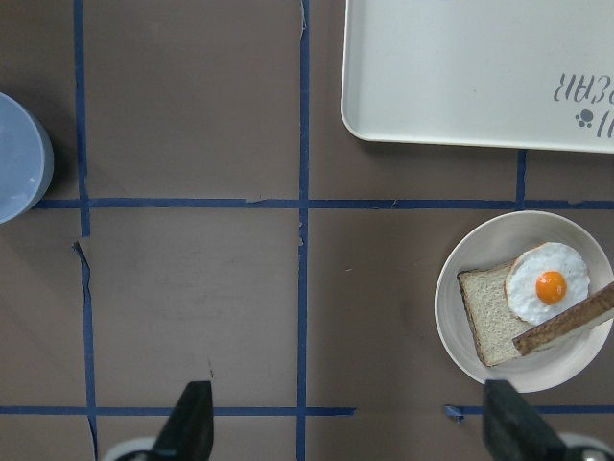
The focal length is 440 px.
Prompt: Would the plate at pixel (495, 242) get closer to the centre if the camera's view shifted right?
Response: Yes

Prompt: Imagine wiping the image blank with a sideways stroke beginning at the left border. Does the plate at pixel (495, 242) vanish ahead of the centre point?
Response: No

